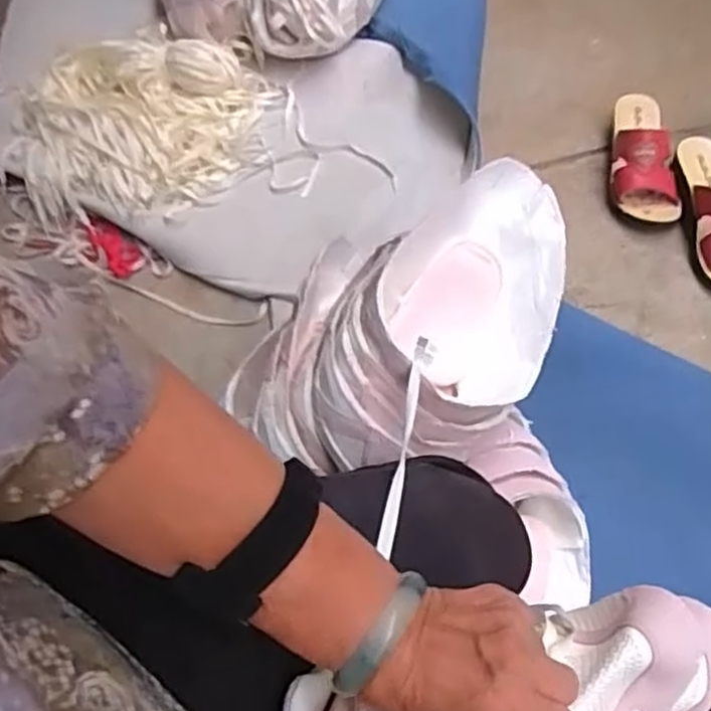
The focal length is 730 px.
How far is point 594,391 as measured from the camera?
764 mm

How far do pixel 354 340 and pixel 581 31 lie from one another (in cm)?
86.3

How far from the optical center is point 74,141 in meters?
1.107

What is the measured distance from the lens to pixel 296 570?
0.977ft

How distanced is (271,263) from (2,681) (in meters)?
0.804

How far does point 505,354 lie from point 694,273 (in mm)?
428

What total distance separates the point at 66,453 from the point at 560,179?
897 millimetres

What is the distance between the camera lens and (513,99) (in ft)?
3.713

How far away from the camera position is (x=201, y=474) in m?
0.283

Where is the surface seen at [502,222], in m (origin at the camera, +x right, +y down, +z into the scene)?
(0.129, -0.104, 0.629)

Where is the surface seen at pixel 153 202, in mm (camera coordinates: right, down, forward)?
(-251, -182, 1037)

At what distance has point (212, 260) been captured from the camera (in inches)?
39.93

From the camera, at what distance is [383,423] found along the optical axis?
549 millimetres

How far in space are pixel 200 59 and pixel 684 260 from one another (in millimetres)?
719

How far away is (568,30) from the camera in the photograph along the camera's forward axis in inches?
47.11

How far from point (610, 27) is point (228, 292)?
713 mm

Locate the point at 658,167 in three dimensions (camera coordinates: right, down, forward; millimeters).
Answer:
(397, -231, 945)

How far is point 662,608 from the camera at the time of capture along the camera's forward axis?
1.152 feet
